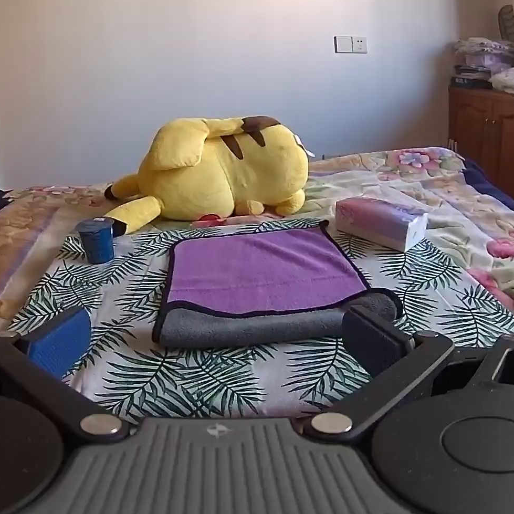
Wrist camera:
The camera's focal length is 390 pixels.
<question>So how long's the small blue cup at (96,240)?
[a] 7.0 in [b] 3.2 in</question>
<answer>[b] 3.2 in</answer>
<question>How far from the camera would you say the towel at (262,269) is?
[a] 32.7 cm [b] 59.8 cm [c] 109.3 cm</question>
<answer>[b] 59.8 cm</answer>
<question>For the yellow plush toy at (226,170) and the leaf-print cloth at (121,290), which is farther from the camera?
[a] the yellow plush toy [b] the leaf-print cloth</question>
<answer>[a] the yellow plush toy</answer>
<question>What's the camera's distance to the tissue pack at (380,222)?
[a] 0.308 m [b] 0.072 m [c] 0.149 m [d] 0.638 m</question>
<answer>[d] 0.638 m</answer>
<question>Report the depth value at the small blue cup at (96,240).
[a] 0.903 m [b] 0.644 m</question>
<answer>[b] 0.644 m</answer>
